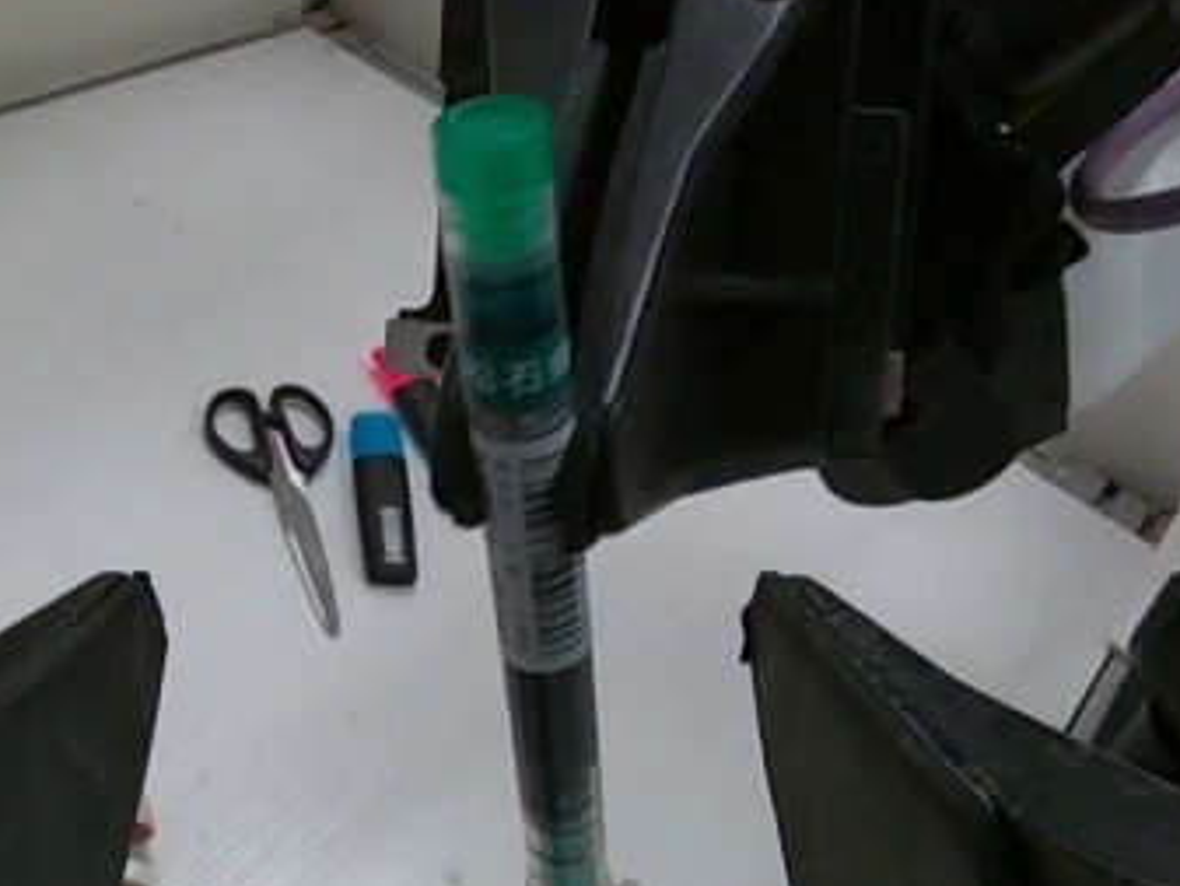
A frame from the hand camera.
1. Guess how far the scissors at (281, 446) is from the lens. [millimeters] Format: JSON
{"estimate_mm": 672}
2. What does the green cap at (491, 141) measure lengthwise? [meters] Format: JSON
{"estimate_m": 0.013}
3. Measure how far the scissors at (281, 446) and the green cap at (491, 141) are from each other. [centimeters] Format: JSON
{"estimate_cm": 57.8}
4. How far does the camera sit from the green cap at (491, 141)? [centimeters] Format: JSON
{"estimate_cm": 10.5}
